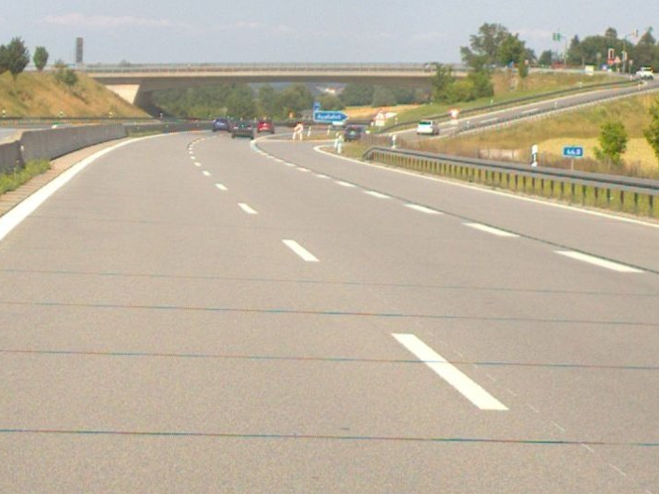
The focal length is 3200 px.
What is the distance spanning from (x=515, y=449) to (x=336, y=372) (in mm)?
4444

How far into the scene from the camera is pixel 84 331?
21880mm

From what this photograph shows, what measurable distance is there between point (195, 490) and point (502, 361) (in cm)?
763

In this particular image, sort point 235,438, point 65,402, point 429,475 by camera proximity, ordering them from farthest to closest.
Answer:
point 65,402 > point 235,438 > point 429,475

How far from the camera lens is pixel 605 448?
49.7ft

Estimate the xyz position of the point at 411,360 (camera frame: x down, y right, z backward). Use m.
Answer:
(0.72, 0.52, -20.31)

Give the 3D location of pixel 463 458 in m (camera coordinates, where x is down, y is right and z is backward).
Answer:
(0.95, 0.60, -14.45)

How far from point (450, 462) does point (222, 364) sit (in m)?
5.24

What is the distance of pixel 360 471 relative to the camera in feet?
45.8

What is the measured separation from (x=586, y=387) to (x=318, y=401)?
217cm

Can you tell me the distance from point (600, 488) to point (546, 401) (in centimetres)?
415

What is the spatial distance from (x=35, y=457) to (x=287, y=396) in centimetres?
351

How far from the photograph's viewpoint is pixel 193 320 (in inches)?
926

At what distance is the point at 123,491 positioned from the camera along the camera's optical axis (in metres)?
12.9

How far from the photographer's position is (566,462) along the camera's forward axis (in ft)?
47.6

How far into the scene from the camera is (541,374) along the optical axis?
19.7 metres

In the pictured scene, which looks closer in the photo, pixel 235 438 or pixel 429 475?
pixel 429 475

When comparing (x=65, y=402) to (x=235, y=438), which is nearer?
(x=235, y=438)

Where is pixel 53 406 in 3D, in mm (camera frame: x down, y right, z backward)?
(821, -1424, -16512)

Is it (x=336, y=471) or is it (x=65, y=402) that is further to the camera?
(x=65, y=402)

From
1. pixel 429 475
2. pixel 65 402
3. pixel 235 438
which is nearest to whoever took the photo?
pixel 429 475

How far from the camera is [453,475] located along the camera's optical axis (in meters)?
13.8

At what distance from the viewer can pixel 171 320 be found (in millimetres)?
23463
